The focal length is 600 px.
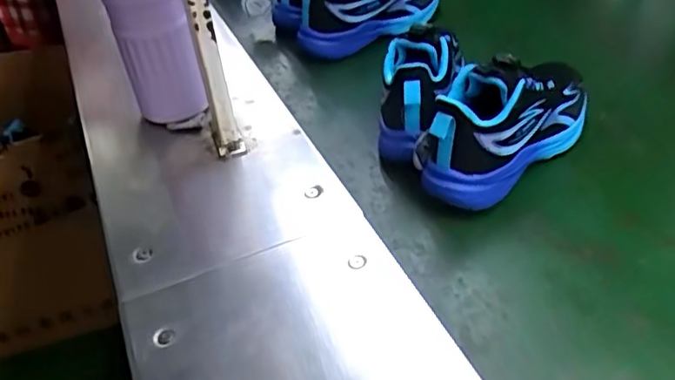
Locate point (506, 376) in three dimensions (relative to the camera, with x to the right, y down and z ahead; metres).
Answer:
(0.130, 0.144, 0.464)

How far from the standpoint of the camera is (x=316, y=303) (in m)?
0.521

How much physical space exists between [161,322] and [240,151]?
23.7 cm

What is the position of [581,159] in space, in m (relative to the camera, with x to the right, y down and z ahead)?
(0.268, -0.033, 0.661)

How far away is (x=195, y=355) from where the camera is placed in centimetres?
48.7

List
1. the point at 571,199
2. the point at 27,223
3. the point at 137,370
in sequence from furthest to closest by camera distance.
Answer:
the point at 27,223 > the point at 571,199 > the point at 137,370

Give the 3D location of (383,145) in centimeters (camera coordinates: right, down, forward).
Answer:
(5.0, -5.0, 66.6)

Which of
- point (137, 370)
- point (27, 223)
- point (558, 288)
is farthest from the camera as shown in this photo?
point (27, 223)

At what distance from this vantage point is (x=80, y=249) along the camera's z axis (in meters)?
1.224

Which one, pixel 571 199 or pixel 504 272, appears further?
pixel 571 199

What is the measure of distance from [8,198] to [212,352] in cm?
85.0

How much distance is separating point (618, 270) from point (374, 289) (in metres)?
0.223

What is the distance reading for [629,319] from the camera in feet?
1.669

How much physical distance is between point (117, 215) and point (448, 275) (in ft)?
1.155

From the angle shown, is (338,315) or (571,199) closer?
(338,315)

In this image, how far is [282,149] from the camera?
2.227 ft

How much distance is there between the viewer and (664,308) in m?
0.518

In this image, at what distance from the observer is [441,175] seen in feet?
1.931

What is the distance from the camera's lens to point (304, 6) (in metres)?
0.837

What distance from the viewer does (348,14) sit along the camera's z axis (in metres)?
0.834

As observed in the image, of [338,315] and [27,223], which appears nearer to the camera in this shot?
[338,315]

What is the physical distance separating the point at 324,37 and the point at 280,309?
1.554ft

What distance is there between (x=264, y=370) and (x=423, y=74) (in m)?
0.322
